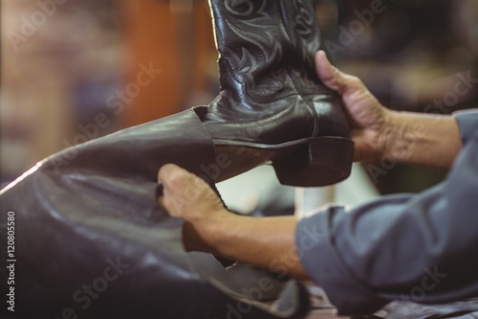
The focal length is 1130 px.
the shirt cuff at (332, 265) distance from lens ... 52.0 inches.
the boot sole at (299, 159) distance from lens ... 66.4 inches.
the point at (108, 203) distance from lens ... 54.6 inches.
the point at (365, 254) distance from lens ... 51.0 inches.
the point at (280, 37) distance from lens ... 64.9 inches.
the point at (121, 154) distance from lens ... 55.9 inches.
